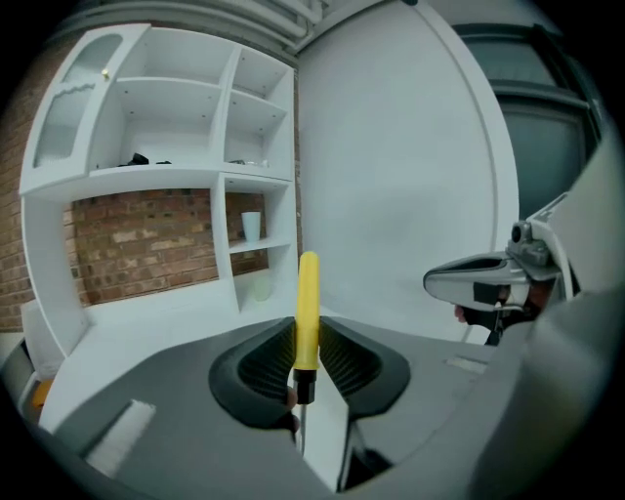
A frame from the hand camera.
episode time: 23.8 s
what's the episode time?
the episode time is 23.8 s.
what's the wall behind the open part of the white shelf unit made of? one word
brick
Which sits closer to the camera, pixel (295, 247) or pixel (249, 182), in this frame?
Pixel (249, 182).
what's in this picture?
a fisheye view of a dark gripper holding a yellow and black object in front of a white shelf unit and a brick wall.
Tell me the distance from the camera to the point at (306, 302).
0.111 metres.
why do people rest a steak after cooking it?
resting lets the juices settle so less runs out when you cut it.
